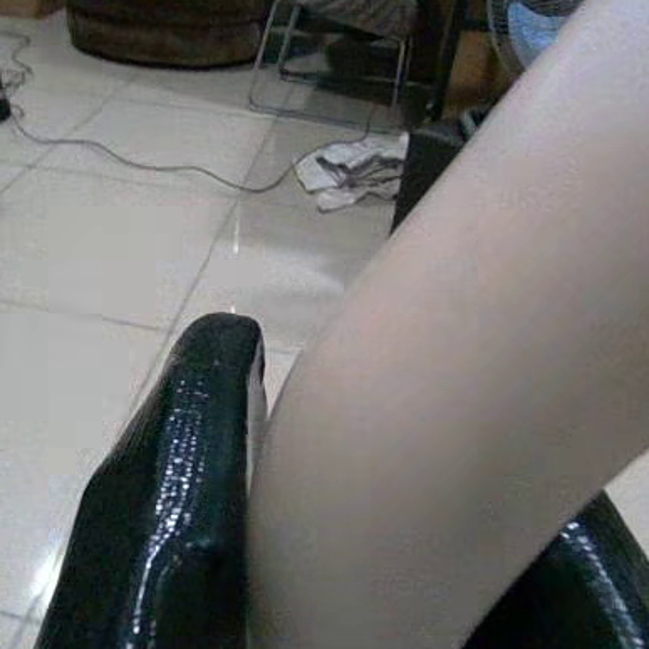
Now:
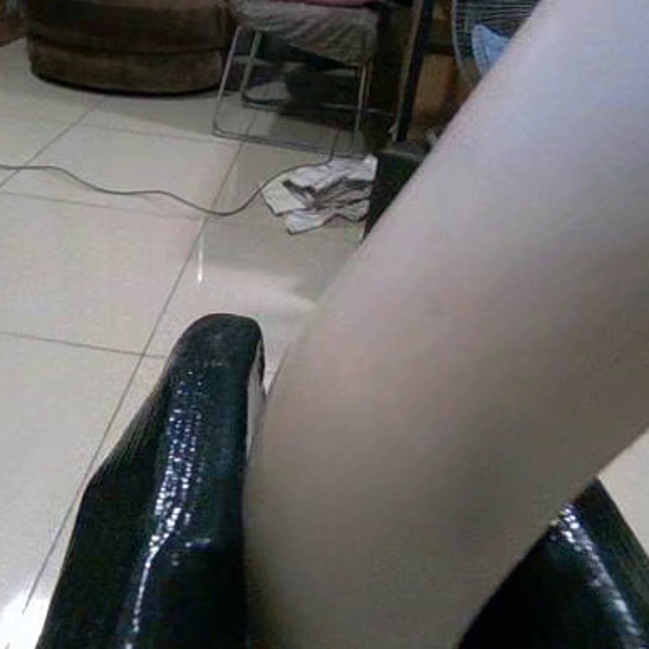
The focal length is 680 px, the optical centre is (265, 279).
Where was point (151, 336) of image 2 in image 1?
[180, 312]
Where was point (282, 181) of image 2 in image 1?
[316, 158]
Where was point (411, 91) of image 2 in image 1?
[448, 67]
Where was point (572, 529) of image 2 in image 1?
on the gripper
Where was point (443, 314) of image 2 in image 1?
moved
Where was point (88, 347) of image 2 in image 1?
[118, 323]
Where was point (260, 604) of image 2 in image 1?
on the gripper
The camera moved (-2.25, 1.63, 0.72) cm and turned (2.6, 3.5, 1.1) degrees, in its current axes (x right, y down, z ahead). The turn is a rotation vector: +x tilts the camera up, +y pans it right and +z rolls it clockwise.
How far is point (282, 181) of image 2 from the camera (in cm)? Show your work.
Match in image 1: (316, 158)
Lens distortion: small
Corrected for the turn = (316, 158) rotated by (-2.6, -3.5, -1.1) degrees = (272, 189)
Shift in x = 272 − 282 = -10 px
Pixels from centre = 272 − 265 = 7 px
Depth = (focal length × move right − pixels from centre × move ahead) ÷ shift = (680 × (-2.25) − 7 × 0.72) ÷ (-10) = (-1530 − 5.04) ÷ (-10) = -1535.04 ÷ (-10) = 153.5 cm
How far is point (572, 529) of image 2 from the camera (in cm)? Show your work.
Match in image 1: it moves with the camera, so can't triangulate
Estimated depth ≈ 6.3 cm
